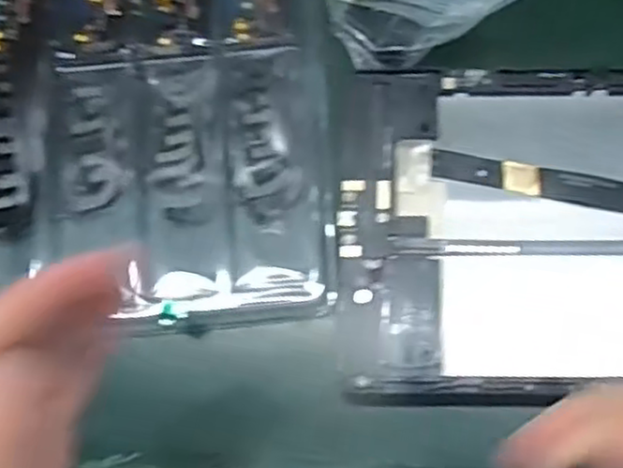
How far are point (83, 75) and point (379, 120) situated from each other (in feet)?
0.497

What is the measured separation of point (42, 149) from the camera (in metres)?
0.363

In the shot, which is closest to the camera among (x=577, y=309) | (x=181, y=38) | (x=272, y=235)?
(x=577, y=309)

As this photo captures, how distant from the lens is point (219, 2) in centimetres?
37.8

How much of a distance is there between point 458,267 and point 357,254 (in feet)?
0.149

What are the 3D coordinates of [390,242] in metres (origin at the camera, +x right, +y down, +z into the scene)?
(0.036, 0.004, 0.316)

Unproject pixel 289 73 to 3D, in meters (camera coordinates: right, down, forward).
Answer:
(-0.010, -0.081, 0.362)

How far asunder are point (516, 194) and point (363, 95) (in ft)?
0.285

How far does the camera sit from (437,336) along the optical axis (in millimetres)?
303

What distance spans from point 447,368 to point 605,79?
0.157 m

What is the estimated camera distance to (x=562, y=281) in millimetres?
308

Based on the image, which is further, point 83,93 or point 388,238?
point 83,93

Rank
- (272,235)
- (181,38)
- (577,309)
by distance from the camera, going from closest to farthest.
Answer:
(577,309)
(272,235)
(181,38)

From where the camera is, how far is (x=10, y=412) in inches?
7.87

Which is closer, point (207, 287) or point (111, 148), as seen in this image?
point (207, 287)

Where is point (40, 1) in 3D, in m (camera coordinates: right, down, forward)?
(-0.139, -0.121, 0.388)

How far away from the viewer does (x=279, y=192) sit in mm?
348

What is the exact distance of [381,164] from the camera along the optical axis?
0.326m

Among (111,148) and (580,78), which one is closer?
(580,78)

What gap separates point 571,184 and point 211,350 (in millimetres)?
216

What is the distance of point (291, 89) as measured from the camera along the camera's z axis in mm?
359

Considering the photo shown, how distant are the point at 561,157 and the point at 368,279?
107mm

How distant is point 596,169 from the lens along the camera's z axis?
1.036 ft
